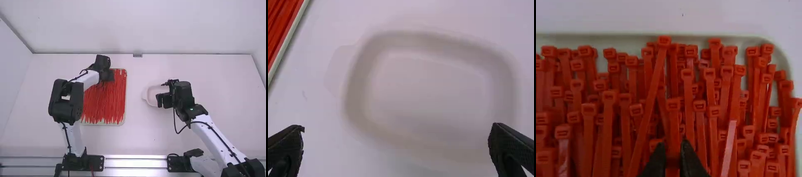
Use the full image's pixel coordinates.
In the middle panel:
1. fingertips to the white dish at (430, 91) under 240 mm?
yes
